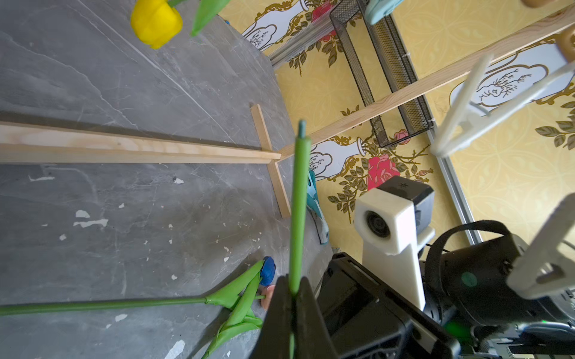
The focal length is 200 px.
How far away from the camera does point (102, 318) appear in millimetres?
173

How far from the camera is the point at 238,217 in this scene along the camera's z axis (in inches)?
13.96

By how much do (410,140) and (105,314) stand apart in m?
0.758

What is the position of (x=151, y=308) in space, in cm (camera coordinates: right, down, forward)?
(-14.1, 12.8, 20.4)

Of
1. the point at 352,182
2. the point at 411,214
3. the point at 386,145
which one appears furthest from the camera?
the point at 352,182

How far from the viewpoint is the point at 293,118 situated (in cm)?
80.4

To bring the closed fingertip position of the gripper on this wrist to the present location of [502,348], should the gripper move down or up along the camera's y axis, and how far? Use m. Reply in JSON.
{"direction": "down", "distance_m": 0.071}

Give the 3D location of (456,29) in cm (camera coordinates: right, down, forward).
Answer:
(48.9, -39.6, 58.5)

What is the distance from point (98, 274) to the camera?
0.179 metres

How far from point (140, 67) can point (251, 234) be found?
29.4cm

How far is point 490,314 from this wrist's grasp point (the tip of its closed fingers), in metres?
0.169

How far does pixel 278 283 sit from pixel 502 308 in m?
0.178

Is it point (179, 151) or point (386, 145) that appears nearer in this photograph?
point (179, 151)

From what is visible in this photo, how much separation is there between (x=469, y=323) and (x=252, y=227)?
0.304 metres

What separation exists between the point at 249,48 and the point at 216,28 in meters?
0.147

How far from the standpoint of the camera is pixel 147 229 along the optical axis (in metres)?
0.224

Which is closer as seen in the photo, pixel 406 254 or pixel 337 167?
pixel 406 254

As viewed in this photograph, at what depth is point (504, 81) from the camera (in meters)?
0.548

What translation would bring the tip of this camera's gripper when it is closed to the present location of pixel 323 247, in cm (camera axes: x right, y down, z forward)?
(11.0, 16.9, 54.7)

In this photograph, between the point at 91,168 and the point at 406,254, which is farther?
the point at 91,168

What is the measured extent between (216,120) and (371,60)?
1.849 feet

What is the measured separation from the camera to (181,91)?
33.1cm

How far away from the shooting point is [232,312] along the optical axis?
0.269 metres

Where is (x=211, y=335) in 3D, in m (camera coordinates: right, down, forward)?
(-0.096, 0.188, 0.249)

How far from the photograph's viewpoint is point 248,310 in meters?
0.284

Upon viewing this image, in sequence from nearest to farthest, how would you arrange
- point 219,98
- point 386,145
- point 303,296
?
point 303,296 < point 219,98 < point 386,145

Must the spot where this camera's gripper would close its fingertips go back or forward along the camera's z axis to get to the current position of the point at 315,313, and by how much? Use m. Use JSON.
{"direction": "back", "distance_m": 0.025}
